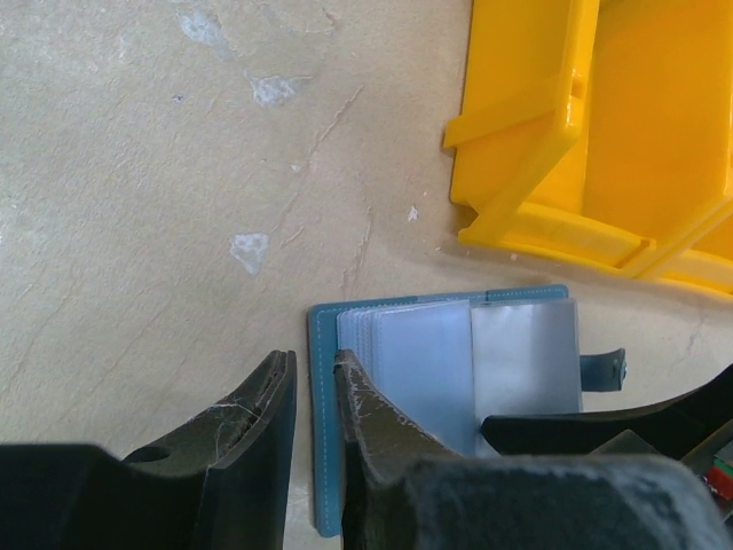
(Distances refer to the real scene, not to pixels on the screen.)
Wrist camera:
The estimated distance from point (250,499) to point (281,489) is 4.2 centimetres.
The estimated distance from point (441,147) to point (129,339) is 17.2 centimetres.
The estimated distance from point (402,33) to point (8,328) is 21.2 centimetres.
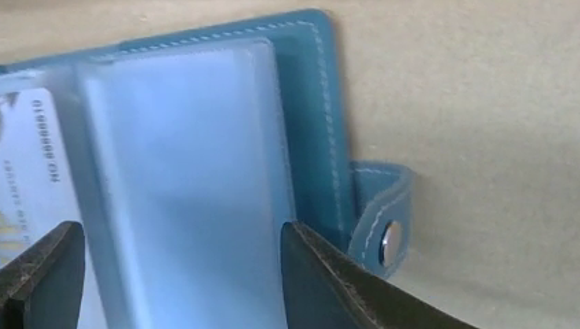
The estimated distance from point (285,196) to point (158,185) is 3.6 centimetres.
The estimated distance from point (556,289) to point (54,320) is 12.8 centimetres.
The estimated distance from point (351,66) to point (211,270) is 6.8 centimetres.
